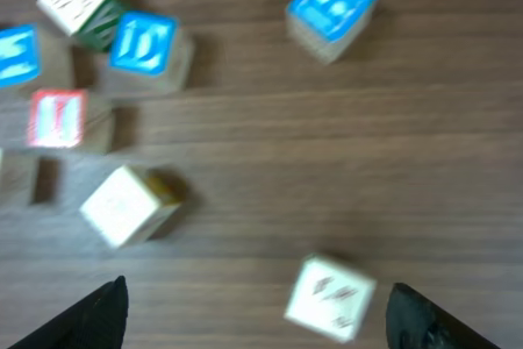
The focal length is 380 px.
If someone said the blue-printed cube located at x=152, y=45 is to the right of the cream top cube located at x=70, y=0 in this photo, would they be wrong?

no

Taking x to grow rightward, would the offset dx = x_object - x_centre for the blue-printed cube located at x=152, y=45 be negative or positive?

negative

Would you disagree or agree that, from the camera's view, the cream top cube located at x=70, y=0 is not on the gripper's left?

disagree

